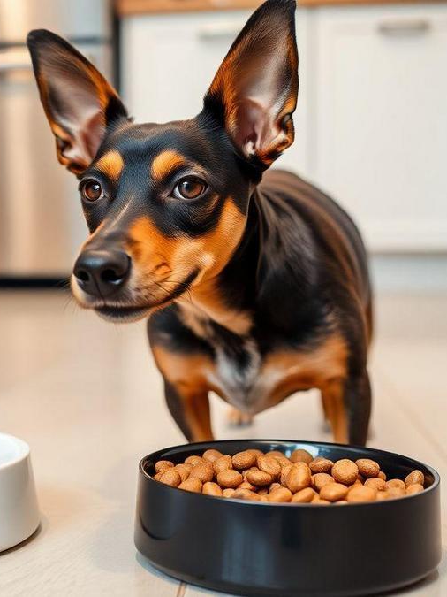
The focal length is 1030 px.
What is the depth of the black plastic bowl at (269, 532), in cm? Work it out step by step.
Edge pixels: (133, 520), (441, 520)
Physical size ≈ 27.2 cm
Size in pixels = 441 − 133 = 308 px
Depth = focal length × physical size ÷ size in pixels = 1030 × 27.2 ÷ 308 = 91.0 cm
